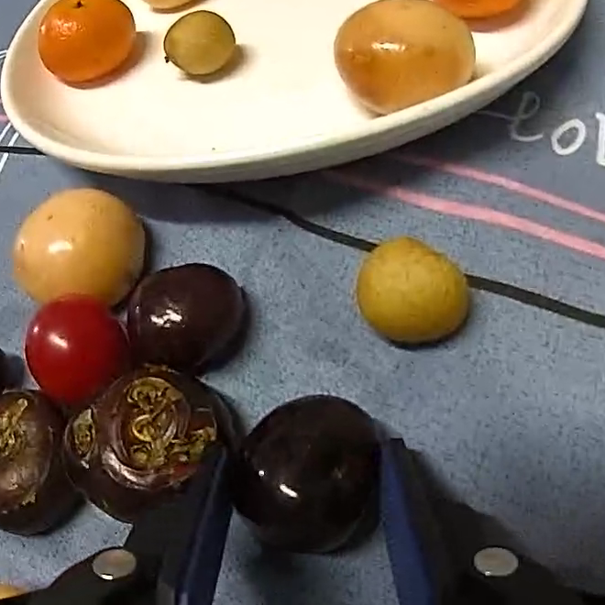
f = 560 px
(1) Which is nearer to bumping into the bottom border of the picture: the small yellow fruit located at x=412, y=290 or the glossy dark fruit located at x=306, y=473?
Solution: the glossy dark fruit
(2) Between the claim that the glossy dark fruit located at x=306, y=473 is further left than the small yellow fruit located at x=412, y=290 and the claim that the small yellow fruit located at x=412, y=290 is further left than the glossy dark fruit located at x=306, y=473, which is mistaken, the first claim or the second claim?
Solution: the second claim
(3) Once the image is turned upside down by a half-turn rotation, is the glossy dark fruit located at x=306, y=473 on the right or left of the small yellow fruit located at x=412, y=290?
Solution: right
